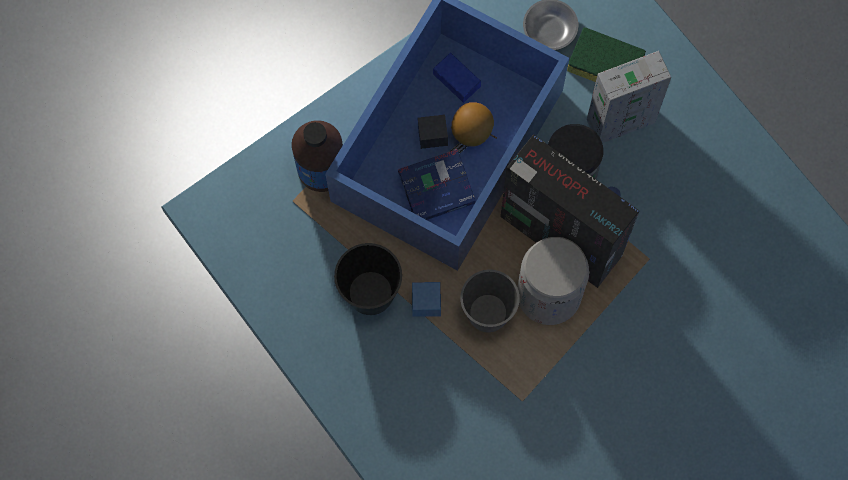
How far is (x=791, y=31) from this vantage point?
335.8 cm

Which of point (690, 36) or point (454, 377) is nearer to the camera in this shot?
point (454, 377)

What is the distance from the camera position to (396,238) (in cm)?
234.7

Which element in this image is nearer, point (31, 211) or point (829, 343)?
point (829, 343)

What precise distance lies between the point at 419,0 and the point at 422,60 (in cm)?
100.4

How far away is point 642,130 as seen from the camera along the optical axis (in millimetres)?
2391

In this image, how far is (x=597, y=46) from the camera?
7.858 ft

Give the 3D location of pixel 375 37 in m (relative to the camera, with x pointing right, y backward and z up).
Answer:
(-0.095, -3.360, 0.395)

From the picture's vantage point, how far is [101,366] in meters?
3.180

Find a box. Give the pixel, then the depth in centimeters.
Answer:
[437, 185], 232.7 centimeters

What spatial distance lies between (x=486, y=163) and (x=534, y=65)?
0.150 meters

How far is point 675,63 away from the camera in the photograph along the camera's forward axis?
241.9 cm

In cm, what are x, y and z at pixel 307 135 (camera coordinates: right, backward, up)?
(-15.1, -223.5, 13.6)

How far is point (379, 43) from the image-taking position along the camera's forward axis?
11.011ft

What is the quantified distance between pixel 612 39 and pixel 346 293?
0.517 meters

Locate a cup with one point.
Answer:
(489, 299)

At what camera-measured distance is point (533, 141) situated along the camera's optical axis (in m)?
2.160

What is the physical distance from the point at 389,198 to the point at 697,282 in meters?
0.434
